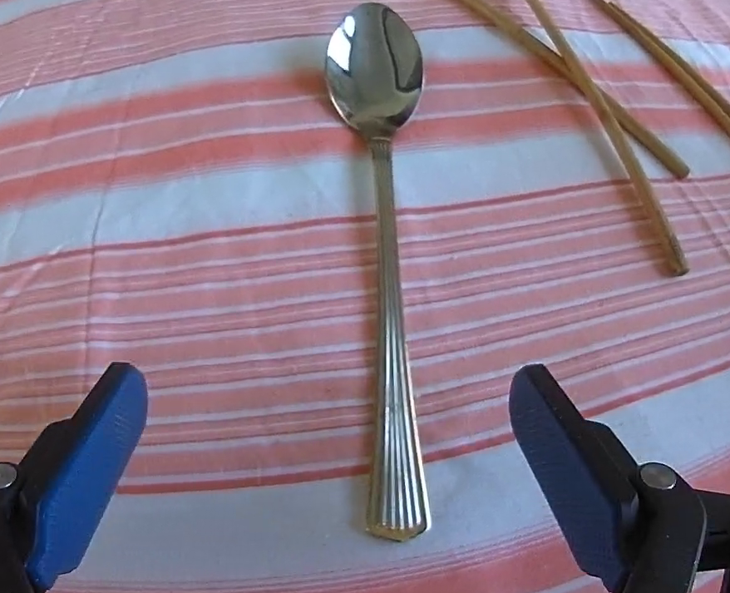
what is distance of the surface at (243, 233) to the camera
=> The surface at (243, 233) sits 0.163 metres from the camera.
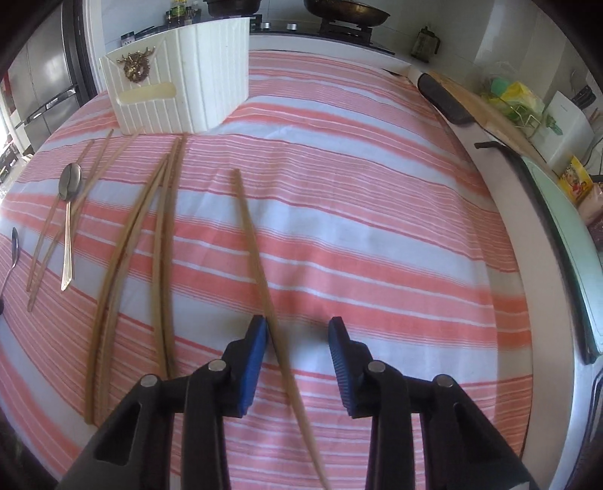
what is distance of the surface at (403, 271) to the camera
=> The surface at (403, 271) sits 0.148 metres from the camera.
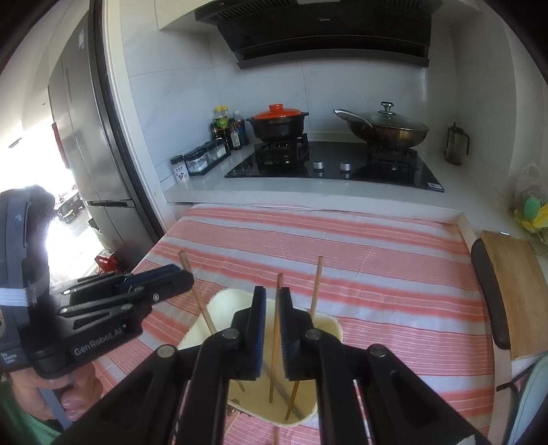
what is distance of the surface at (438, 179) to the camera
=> The surface at (438, 179) sits 0.526 metres from the camera.
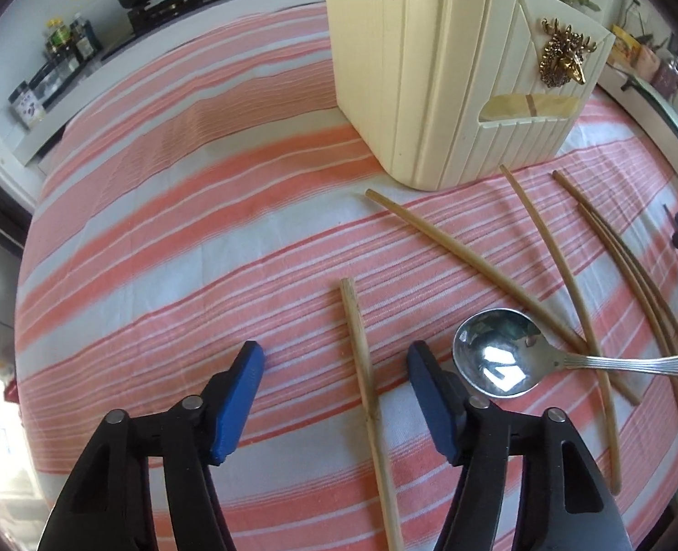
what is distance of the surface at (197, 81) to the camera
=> The surface at (197, 81) sits 0.227 metres from the camera.
